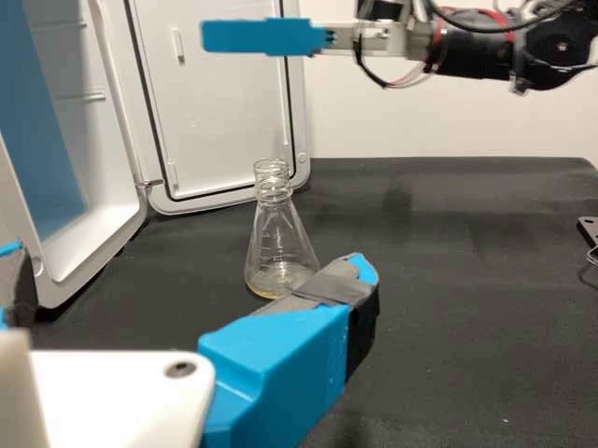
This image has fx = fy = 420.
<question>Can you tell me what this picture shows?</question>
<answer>A clear conical glass flask stands on a dark tabletop near a white appliance with its door open, with blue gripper parts in the foreground and a robot arm reaching in from the upper right.</answer>
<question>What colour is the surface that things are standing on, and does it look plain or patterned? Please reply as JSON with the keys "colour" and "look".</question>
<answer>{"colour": "black", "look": "plain"}</answer>
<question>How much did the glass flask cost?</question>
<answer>Can't tell from the photo.</answer>
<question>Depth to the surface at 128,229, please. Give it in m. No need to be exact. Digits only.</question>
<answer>0.57</answer>
